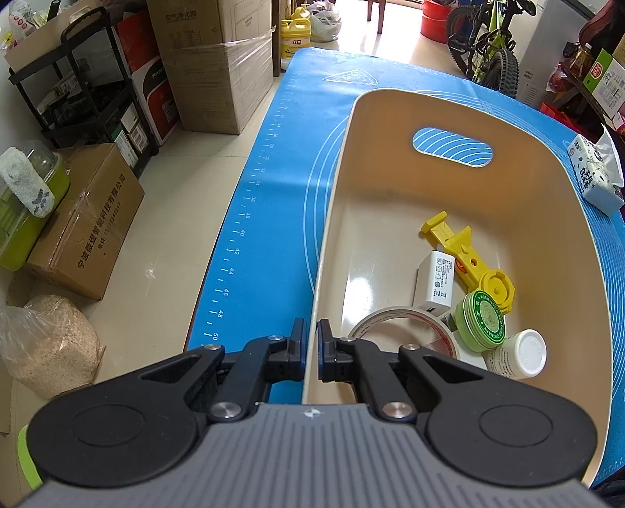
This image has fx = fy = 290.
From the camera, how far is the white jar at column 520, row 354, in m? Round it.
0.16 metres
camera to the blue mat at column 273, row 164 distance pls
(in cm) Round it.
31 centimetres
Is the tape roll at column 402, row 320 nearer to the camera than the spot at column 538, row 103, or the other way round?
The tape roll at column 402, row 320
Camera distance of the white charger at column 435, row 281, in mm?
212 millimetres
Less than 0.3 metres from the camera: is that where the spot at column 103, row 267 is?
No
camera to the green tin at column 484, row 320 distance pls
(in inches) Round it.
7 inches
